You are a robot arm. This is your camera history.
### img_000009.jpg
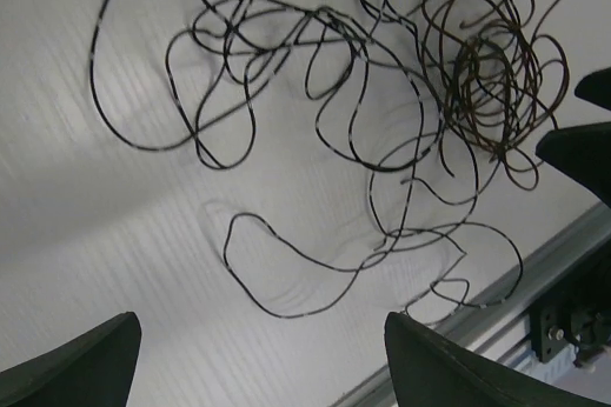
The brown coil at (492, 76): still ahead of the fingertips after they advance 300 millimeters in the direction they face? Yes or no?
No
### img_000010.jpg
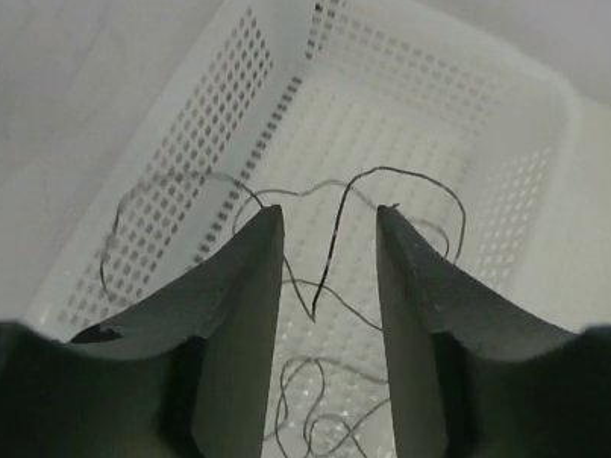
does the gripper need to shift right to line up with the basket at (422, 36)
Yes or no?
Yes
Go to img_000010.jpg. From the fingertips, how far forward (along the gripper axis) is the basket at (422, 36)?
274 millimeters
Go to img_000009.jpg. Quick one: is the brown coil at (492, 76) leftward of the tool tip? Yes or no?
No
